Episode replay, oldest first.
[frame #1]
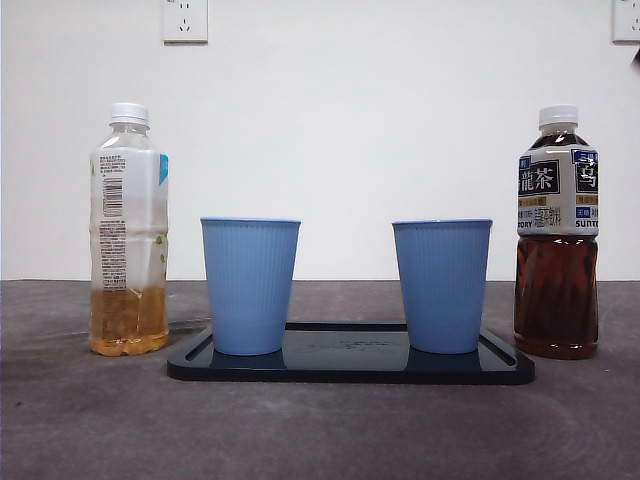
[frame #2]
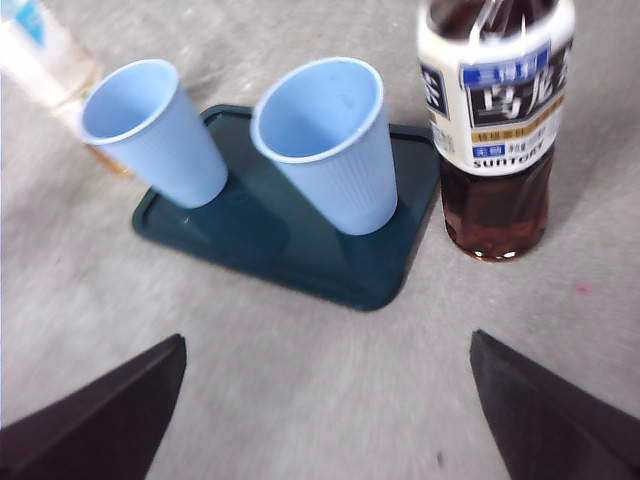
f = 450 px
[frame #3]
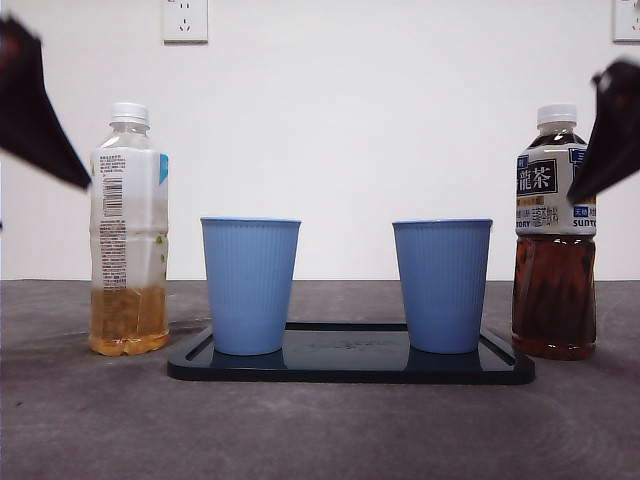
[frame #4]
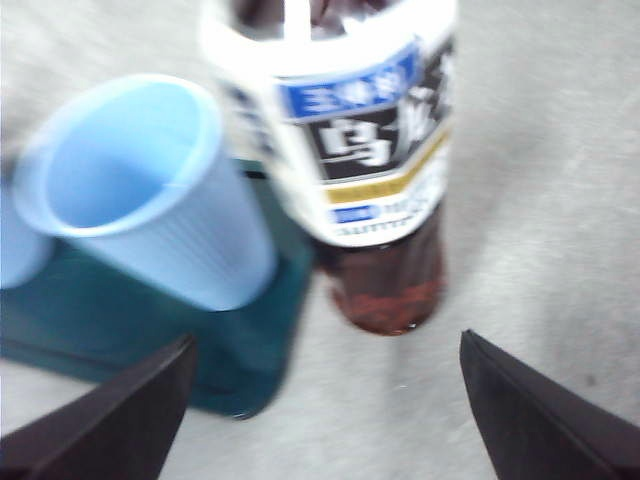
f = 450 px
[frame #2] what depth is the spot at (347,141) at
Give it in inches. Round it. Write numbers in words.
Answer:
ten inches
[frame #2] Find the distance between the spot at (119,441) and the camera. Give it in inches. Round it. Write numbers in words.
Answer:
four inches
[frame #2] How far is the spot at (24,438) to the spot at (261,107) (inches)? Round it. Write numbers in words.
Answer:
ten inches
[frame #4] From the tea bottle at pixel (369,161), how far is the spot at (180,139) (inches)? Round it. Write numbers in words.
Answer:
six inches
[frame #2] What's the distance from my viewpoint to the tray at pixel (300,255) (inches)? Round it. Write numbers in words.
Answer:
fourteen inches
